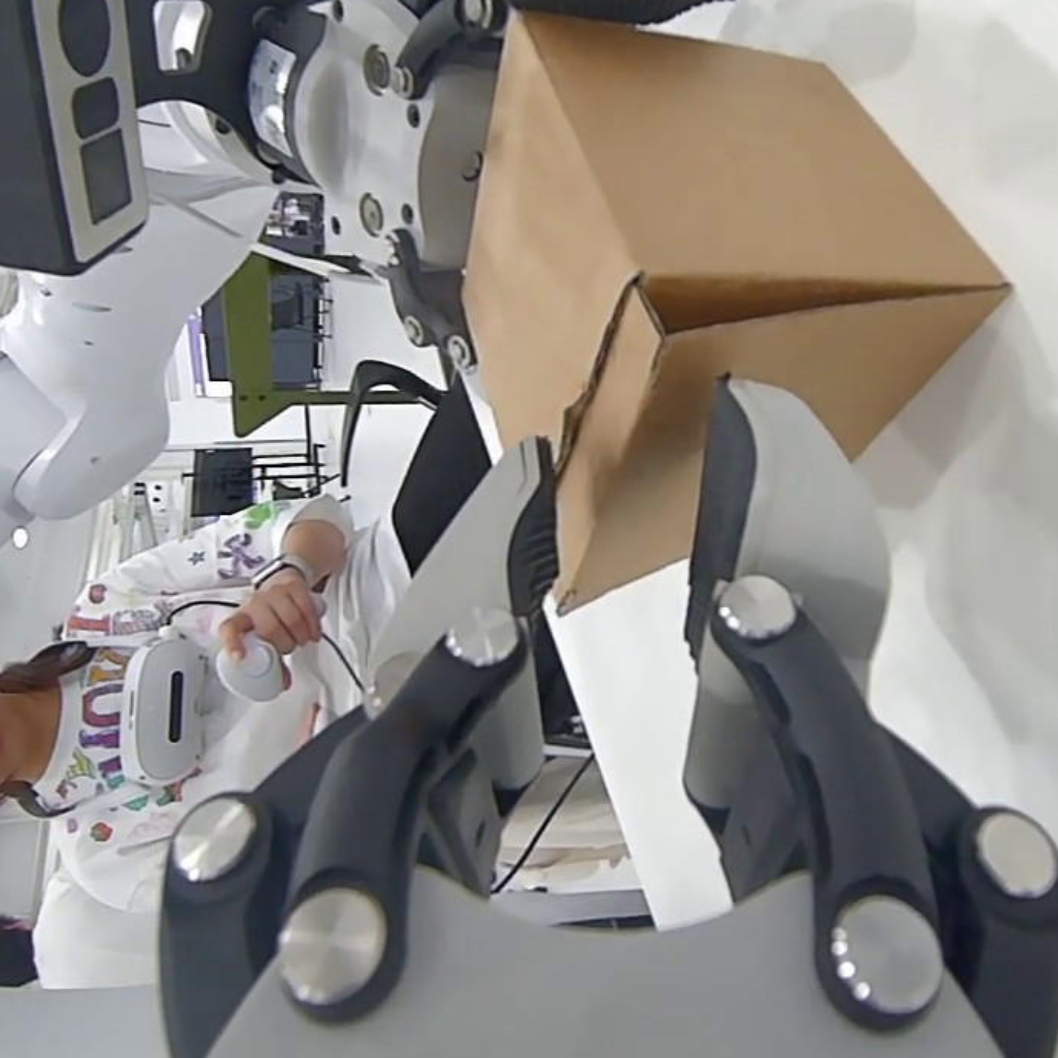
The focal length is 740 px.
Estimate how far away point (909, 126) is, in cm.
16.4
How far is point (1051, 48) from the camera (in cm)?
13.1
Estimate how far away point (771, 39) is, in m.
0.206
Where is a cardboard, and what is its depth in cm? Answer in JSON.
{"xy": [686, 216], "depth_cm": 12.5}
